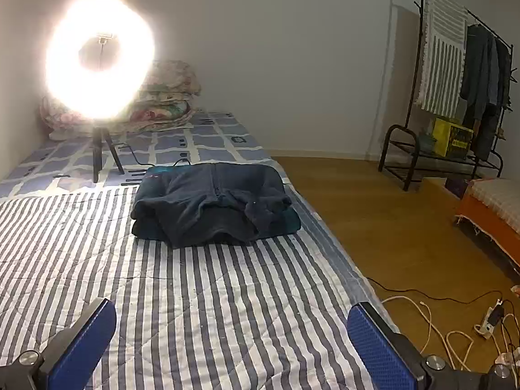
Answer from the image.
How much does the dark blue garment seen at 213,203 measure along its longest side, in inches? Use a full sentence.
In the real world, the longest dimension of the dark blue garment seen at 213,203 is about 12.5 in.
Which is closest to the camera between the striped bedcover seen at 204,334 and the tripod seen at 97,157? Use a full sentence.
Looking at the striped bedcover seen at 204,334 and the tripod seen at 97,157, the camera sits closer to the striped bedcover.
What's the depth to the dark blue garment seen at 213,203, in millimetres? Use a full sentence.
The dark blue garment seen at 213,203 has a depth from the camera of 506 mm.
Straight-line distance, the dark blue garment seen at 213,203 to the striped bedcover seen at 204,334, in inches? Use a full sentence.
The segment joining the dark blue garment seen at 213,203 and the striped bedcover seen at 204,334 has a length of 9.3 in.
